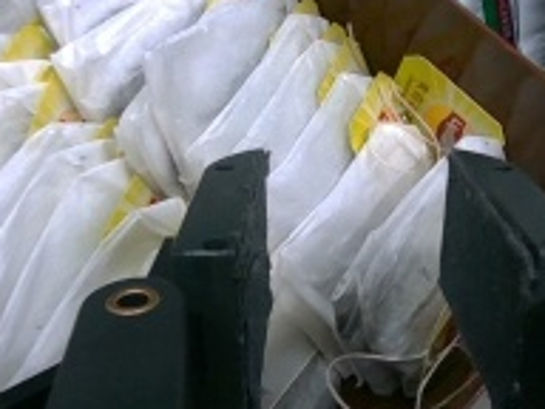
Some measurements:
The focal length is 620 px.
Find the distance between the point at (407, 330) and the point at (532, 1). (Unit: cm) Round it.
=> 7 centimetres
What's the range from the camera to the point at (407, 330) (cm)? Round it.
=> 12 centimetres
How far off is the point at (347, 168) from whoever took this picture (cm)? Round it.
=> 13 centimetres
